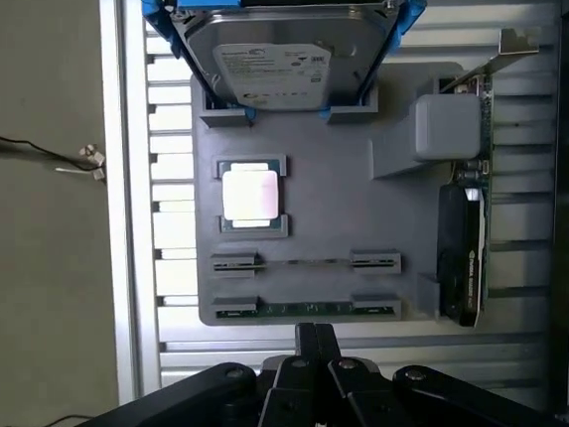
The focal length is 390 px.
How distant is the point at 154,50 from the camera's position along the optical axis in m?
0.324

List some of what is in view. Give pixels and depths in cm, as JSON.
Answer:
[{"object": "grey holder", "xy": [325, 223], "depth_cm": 31.6}, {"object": "hard drive", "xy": [274, 56], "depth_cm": 20.6}, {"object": "metal bracket", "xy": [510, 49], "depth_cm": 19.4}, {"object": "ram", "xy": [305, 309], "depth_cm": 30.7}, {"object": "square silver processor", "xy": [250, 195], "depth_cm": 30.2}]

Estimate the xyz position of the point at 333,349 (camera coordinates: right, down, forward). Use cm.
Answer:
(1.6, 4.4, 12.6)

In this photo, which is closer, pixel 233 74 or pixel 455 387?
pixel 455 387

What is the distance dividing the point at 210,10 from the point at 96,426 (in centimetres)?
15.3

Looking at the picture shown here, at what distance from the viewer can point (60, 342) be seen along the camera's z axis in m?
1.188

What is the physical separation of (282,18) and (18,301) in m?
1.364

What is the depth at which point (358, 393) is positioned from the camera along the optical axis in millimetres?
89

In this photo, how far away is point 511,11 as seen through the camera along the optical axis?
0.320 m

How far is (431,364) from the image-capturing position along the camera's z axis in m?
0.325

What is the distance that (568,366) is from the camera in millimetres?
307

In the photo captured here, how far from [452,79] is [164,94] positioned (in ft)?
0.728

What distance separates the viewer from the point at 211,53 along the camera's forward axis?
0.655 ft

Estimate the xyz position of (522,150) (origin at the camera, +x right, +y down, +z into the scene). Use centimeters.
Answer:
(19.7, -5.2, 32.3)

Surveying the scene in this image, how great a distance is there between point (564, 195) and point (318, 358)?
11.30 inches

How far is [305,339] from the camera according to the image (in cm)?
13.4

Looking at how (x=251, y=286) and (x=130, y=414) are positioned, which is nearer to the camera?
(x=130, y=414)

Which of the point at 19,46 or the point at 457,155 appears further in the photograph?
the point at 19,46
